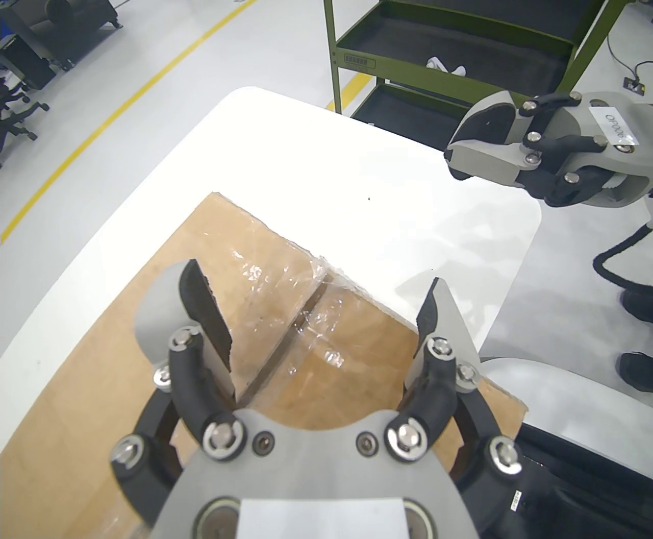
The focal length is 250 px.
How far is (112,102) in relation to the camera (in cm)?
172.2

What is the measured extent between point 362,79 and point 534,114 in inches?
63.11

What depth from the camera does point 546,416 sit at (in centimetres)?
45.2

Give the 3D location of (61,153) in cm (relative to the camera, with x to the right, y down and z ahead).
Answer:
(-184.5, -85.0, 160.2)

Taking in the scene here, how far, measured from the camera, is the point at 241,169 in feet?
1.372

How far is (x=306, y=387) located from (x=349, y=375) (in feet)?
0.079

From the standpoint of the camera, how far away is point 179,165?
44.4 centimetres

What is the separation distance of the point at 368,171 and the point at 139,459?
1.303ft

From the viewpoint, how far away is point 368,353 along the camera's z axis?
5.26 inches

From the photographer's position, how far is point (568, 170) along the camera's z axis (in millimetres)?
135

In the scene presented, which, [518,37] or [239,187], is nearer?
[239,187]

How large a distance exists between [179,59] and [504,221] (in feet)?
8.375

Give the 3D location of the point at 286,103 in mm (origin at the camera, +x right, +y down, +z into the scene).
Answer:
(-59, -322, 457)

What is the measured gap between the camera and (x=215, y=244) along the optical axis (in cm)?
17.4

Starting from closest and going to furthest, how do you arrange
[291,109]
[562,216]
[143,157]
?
[291,109] < [562,216] < [143,157]

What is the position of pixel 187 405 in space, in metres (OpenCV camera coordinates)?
(-0.037, 0.038, 0.068)

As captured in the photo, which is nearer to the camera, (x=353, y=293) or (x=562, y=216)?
(x=353, y=293)

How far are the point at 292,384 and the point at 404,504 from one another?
8.9cm

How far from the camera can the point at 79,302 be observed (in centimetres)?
37.8

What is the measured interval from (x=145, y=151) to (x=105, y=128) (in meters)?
0.542

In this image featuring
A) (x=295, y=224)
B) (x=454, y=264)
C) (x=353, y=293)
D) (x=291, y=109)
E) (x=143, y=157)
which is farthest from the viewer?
(x=143, y=157)

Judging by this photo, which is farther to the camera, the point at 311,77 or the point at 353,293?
the point at 311,77

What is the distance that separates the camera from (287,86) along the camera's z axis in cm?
145.9
